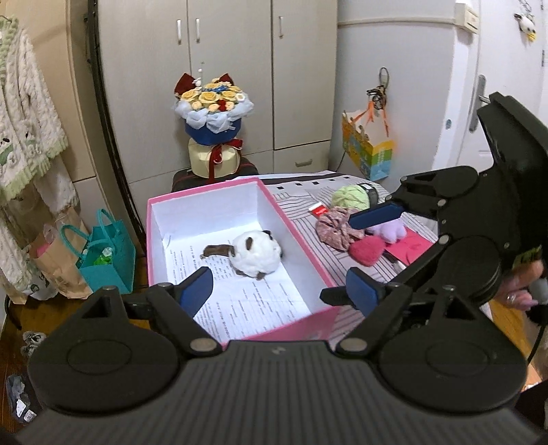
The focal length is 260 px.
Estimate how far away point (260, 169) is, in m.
1.284
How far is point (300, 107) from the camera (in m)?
1.186
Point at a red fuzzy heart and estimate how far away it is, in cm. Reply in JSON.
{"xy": [366, 249], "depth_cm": 44.7}
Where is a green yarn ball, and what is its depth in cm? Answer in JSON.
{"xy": [351, 197], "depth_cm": 51.1}
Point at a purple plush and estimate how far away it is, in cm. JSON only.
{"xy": [391, 231], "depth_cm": 44.9}
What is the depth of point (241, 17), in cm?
82.7
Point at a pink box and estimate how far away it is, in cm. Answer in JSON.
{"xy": [285, 243], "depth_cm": 40.1}
